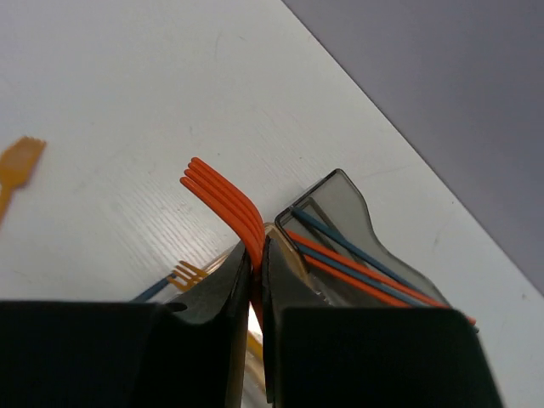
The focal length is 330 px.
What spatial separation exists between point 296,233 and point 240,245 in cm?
19.3

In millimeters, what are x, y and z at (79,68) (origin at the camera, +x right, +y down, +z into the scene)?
(-181, -132, 309)

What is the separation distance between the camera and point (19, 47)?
298 mm

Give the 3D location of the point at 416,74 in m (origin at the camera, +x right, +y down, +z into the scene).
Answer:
(0.152, -0.141, 0.346)

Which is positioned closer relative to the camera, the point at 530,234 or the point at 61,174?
the point at 61,174

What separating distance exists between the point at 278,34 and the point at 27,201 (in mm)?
310

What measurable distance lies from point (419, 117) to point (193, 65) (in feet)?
0.839

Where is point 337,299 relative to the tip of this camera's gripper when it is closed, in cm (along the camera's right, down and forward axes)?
(6.2, 6.2, 13.9)

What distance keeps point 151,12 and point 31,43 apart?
118mm

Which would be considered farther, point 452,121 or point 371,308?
point 452,121

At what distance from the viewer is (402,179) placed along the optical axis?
1.261 feet

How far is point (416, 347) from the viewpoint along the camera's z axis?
1.25 inches

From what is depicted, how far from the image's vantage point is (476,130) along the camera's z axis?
13.35 inches

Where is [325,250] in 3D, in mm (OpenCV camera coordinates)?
(49, 38, 305)

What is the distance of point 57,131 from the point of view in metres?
0.288

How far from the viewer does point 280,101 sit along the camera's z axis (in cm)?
36.4

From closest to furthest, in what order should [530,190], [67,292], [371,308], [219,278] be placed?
[371,308] < [219,278] < [67,292] < [530,190]

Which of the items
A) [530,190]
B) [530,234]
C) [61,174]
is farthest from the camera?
[530,234]

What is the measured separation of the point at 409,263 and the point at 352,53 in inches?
9.73

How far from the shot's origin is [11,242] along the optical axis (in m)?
0.257

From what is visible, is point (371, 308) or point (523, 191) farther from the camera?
point (523, 191)

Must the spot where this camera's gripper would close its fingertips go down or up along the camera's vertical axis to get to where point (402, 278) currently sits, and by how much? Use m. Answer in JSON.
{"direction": "down", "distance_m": 0.045}

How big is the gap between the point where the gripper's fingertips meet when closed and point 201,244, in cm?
16.1

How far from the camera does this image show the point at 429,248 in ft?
1.216

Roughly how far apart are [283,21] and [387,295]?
32.9 cm

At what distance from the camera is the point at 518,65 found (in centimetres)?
27.9

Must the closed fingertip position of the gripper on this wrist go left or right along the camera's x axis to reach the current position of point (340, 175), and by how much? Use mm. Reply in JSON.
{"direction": "right", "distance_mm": 65}
